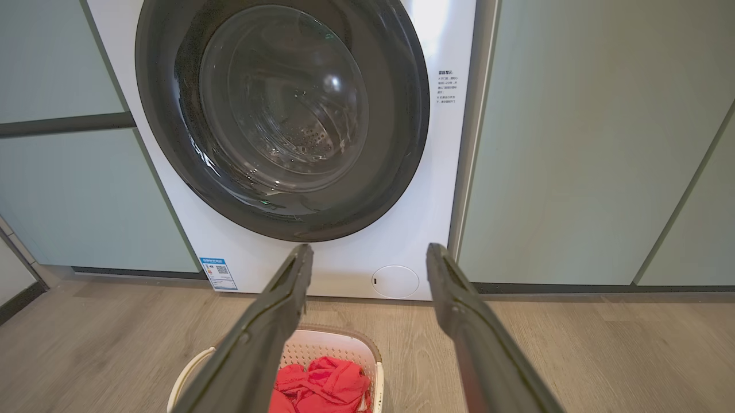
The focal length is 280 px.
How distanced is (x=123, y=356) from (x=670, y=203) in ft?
4.079

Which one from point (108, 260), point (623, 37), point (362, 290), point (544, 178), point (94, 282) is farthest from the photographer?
point (94, 282)

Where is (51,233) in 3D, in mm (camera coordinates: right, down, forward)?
(-860, 80, 740)

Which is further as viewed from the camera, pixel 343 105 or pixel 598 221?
pixel 598 221

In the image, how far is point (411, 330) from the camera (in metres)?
0.666

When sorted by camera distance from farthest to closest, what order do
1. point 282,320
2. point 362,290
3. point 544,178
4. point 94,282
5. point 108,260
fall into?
point 94,282, point 108,260, point 362,290, point 544,178, point 282,320

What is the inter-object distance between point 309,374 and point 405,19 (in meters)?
0.600

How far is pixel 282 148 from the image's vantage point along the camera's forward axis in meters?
0.558

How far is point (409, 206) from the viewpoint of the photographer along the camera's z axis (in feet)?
1.863

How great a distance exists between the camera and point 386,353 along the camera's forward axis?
618mm

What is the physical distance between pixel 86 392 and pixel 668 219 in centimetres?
128.0

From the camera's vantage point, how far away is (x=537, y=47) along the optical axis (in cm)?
42.9

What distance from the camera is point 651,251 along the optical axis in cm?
60.2

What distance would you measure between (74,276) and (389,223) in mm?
1079

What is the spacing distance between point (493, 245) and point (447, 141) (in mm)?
269

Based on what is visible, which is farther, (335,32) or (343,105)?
(343,105)

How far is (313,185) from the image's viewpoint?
1.856 ft

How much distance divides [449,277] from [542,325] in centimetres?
73.9

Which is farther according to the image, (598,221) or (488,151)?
(598,221)

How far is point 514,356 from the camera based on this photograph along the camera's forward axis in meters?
0.063

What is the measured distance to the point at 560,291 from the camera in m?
0.684

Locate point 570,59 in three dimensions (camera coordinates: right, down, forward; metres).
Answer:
(0.324, -0.228, 0.434)

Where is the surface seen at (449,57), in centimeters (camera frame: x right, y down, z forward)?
(13.2, -23.0, 43.9)
